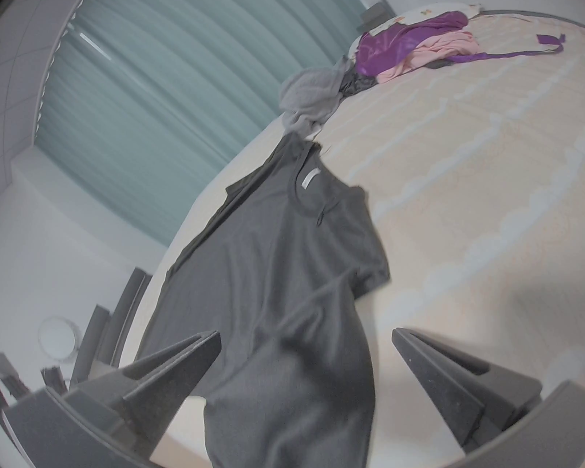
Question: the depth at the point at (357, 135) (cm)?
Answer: Looking through the camera, the point at (357, 135) is about 24.6 cm away.

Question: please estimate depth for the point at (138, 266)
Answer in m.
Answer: From where the picture was taken, the point at (138, 266) is about 1.949 m away.

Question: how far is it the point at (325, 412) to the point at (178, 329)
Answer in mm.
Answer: From the point at (325, 412) to the point at (178, 329) it is 298 mm.

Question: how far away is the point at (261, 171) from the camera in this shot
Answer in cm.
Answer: In this image, the depth of the point at (261, 171) is roughly 38.1 cm.

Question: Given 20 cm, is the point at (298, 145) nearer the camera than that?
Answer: No.

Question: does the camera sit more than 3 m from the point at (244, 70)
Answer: No.

